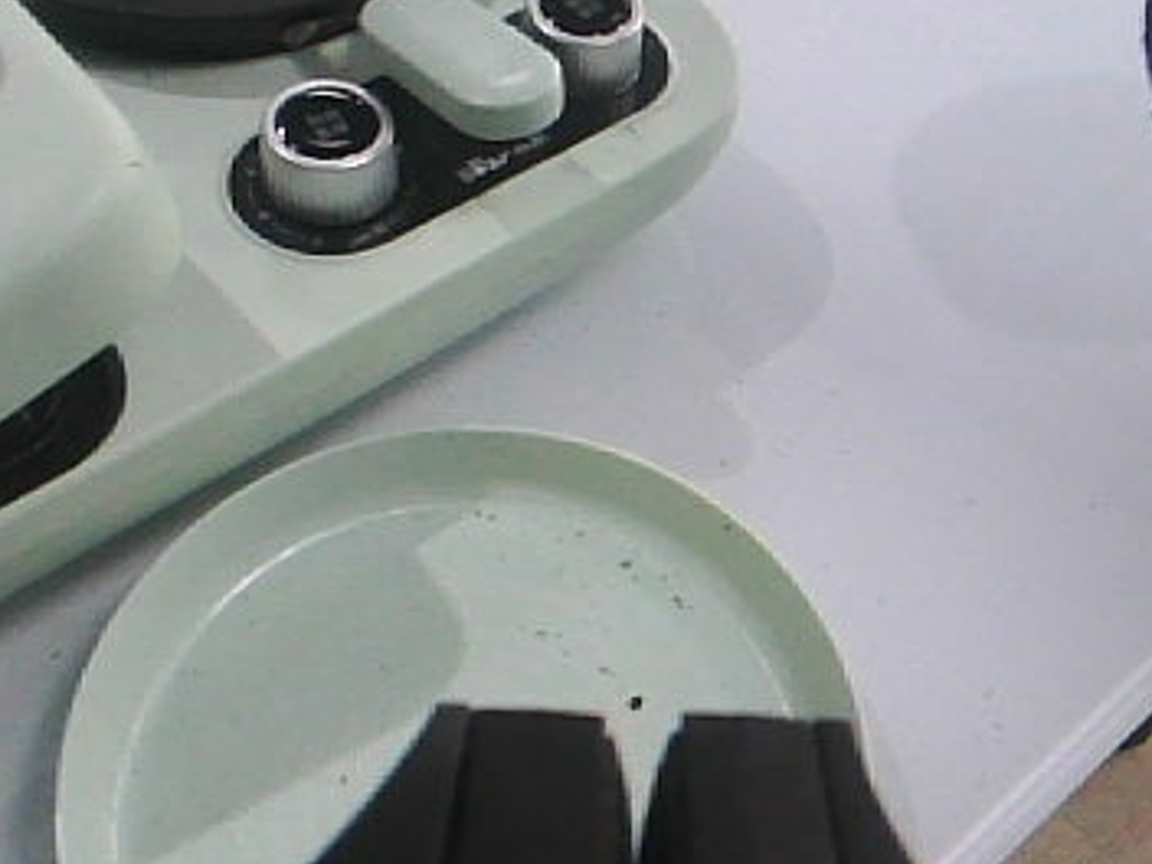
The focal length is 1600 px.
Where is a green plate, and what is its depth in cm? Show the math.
Pixel: (315, 633)
Edge pixels: (58, 786), (766, 549)
Apparent size = sqrt((766 - 58)**2 + (786 - 549)**2) = 747 px
Actual size ~ 17.8 cm
Distance from the camera = focal length * actual size / apparent size = 1600 * 17.8 / 747 = 38.1 cm
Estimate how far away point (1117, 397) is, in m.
0.485
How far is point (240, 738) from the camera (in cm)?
38.3
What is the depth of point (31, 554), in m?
0.364
